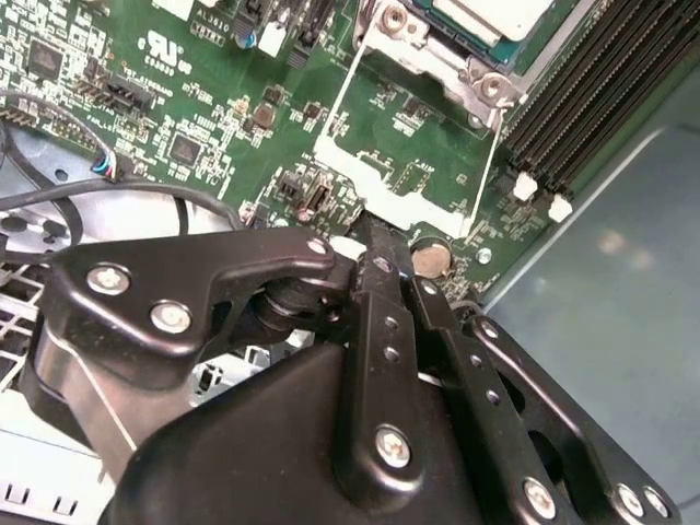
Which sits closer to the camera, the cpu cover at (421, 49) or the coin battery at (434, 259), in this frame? The cpu cover.
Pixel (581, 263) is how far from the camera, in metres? Approximately 0.184 metres.
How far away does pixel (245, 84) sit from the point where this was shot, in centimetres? Approximately 17.1 centimetres.
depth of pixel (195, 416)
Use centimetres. Approximately 6.0 centimetres.
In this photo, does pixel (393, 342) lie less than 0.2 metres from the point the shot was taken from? Yep.
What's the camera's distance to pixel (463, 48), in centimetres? Approximately 16.2 centimetres.
